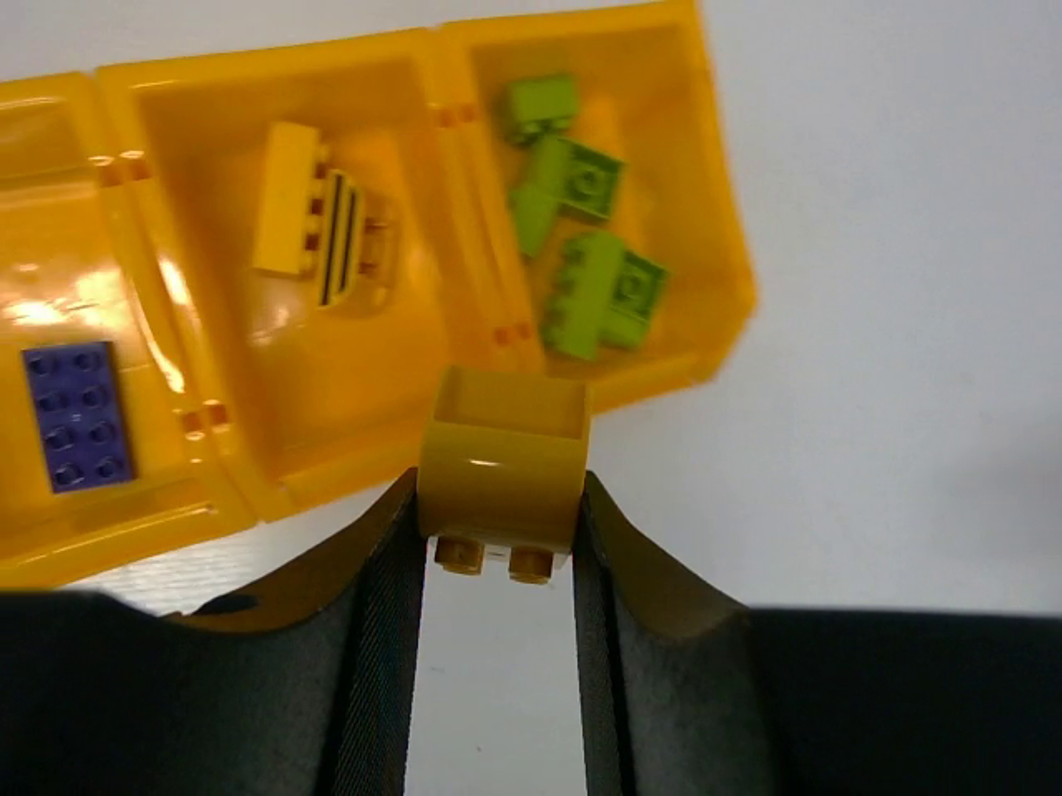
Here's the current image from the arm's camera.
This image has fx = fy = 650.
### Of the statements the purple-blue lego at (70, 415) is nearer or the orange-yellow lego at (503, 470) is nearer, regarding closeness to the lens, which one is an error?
the purple-blue lego is nearer

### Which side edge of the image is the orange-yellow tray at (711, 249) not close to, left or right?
left

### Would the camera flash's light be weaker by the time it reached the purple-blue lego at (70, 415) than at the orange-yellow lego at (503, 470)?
yes

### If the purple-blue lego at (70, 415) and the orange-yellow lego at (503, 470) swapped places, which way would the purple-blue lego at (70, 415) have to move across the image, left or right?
right

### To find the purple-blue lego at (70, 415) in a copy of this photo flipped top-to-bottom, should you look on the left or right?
left

